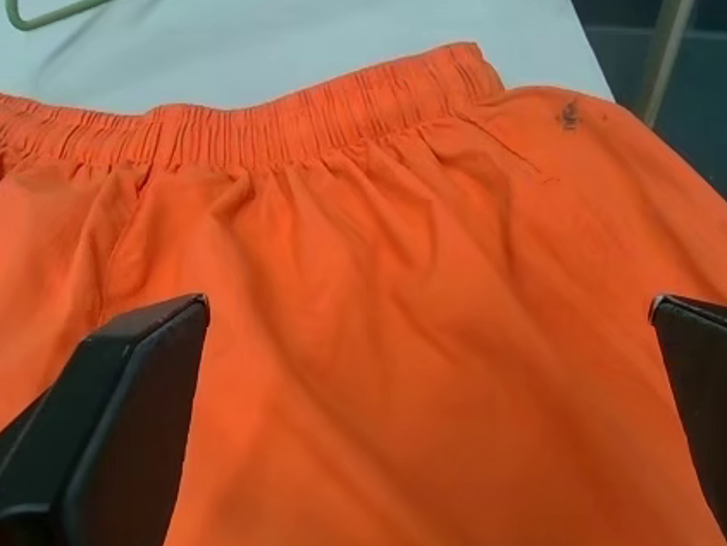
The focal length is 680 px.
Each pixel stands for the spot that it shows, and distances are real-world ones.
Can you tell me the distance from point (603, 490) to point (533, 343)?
0.143ft

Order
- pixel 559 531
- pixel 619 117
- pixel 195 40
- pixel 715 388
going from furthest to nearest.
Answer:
pixel 195 40
pixel 619 117
pixel 559 531
pixel 715 388

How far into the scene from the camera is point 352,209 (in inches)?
9.08

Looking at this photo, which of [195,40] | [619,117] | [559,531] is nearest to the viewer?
[559,531]

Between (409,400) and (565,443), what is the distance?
0.141 ft

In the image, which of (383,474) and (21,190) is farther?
(21,190)

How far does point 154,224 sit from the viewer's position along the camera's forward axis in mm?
232

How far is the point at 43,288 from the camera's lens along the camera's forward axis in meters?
0.217

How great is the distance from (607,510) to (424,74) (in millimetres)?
163

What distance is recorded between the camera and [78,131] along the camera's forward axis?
0.861 feet

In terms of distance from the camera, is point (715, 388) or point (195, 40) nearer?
point (715, 388)

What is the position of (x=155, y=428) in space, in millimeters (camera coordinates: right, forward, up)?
(-25, 81, -18)

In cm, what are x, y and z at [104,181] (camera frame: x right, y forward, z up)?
(-9.3, 24.5, 3.3)

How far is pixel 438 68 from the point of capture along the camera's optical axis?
25.4cm

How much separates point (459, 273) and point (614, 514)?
0.080 metres

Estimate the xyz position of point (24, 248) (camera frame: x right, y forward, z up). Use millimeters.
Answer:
(-113, 227, 8)

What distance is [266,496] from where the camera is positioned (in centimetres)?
17.4

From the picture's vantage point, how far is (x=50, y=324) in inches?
8.16

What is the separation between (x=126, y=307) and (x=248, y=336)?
0.044 metres

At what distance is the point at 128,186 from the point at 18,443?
0.624 ft

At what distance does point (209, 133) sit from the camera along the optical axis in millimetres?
258

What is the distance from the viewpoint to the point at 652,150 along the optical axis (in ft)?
0.722
